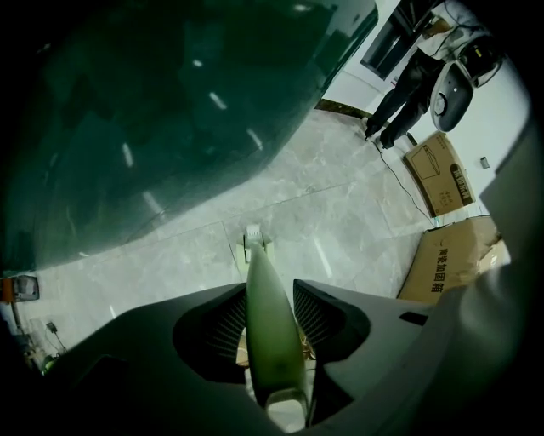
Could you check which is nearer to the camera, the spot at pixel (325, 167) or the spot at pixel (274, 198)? Looking at the spot at pixel (325, 167) and the spot at pixel (274, 198), the camera sits closer to the spot at pixel (274, 198).
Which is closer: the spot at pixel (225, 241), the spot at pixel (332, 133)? In this photo, of the spot at pixel (225, 241) and the spot at pixel (332, 133), the one closer to the camera is the spot at pixel (225, 241).
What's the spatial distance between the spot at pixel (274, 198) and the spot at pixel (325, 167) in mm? The Euclidean distance from the spot at pixel (274, 198) to the spot at pixel (325, 167) measures 317 mm.
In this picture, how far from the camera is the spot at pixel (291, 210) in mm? The spot at pixel (291, 210) appears at a camera distance of 469 mm.
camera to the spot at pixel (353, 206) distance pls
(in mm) The range from the camera to the spot at pixel (353, 206) is 547 mm.
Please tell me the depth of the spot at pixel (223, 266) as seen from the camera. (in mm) Relative to the camera, the spot at pixel (223, 266) sits at a depth of 378 mm.
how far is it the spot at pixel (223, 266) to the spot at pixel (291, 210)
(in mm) The real-world distance between the spot at pixel (223, 266) and the spot at pixel (291, 210) is approximately 301 mm.
